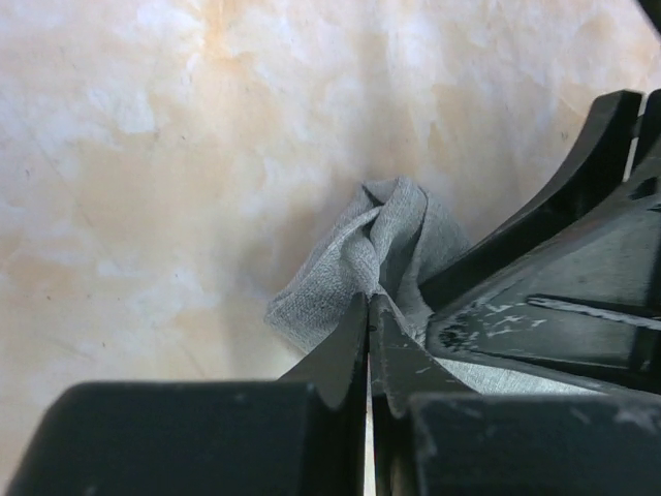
Weighing pixel x=288, y=250 against pixel x=32, y=413 for camera distance, the nearer is pixel x=32, y=413.
Pixel x=156, y=307 is at a depth of 155mm.
The real-world distance between pixel x=399, y=145 and pixel x=156, y=307 is approximately 117mm.
Of pixel x=123, y=228 and pixel x=399, y=145, the one with the larger depth is pixel x=399, y=145.
The distance from the camera to pixel x=603, y=162 comes out to 165mm.
Along the camera's viewing axis, pixel x=327, y=301 is 153mm out.
